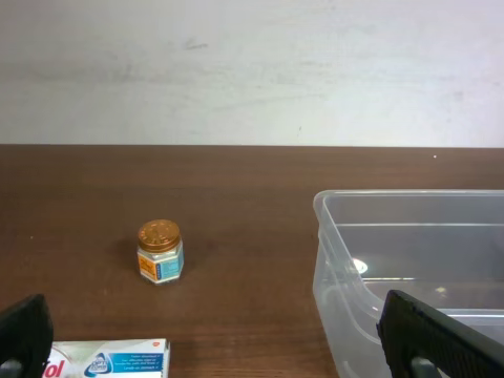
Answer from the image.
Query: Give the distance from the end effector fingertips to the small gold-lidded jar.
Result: 22.9 cm.
